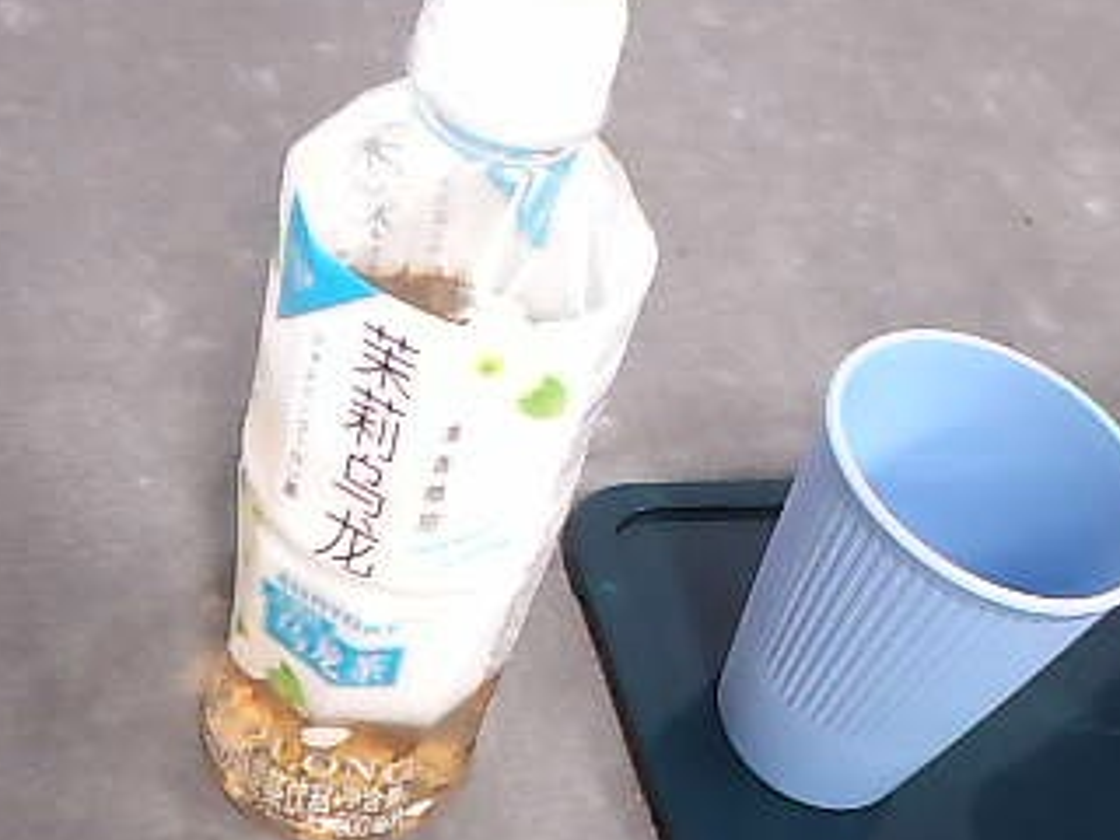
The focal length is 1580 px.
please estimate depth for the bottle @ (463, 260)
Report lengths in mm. 246
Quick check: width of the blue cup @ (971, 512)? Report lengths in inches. 2.8
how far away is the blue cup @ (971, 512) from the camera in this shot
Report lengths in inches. 15.9
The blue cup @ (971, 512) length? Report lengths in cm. 11.9
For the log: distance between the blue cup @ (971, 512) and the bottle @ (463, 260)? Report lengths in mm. 196
